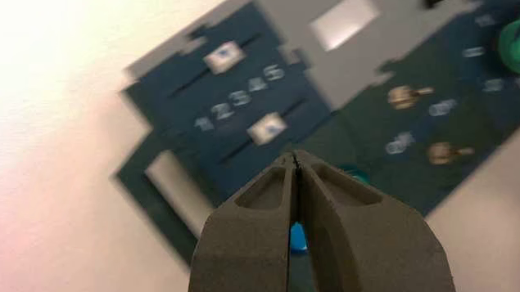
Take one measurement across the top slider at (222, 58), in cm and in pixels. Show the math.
Real size ≈ 2.5 cm
Endpoints: (209, 68), (239, 46)
Size in the image = sqrt((239 - 209)^2 + (68 - 46)^2) = 37 px
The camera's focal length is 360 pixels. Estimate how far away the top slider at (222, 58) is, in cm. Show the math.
Distance from the camera = focal length * real size / size in the image = 360 * 2.5 / 37 = 24.3 cm
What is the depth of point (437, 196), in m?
0.269
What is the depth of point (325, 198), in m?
0.091
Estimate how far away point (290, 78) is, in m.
0.250
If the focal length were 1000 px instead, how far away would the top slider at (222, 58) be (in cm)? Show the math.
Distance from the camera = focal length * real size / size in the image = 1000 * 2.5 / 37 = 67.6 cm
